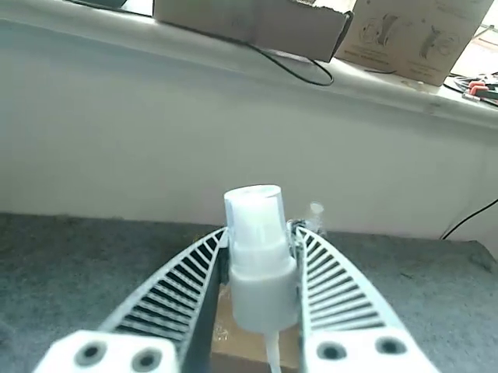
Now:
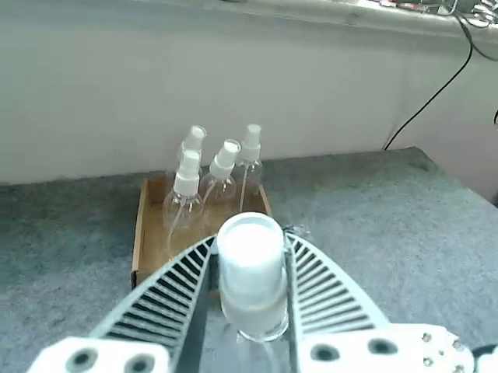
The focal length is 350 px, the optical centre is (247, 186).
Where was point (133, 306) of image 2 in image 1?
on the gripper
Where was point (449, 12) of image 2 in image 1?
out of view
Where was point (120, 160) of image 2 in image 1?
[175, 208]
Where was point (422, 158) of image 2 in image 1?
[485, 255]
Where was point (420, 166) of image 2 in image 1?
[481, 265]
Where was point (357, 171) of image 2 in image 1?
[413, 259]
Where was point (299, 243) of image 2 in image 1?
on the gripper
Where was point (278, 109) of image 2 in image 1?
[340, 182]
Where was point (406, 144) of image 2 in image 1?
[468, 238]
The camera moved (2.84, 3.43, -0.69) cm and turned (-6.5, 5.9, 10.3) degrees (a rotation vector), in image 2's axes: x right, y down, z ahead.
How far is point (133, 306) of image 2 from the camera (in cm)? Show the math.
Match in image 1: it moves with the camera, so can't triangulate
Depth ≈ 9.3 cm
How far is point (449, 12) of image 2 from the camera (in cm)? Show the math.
Match in image 1: out of view, so can't triangulate
Depth ≈ 55.2 cm
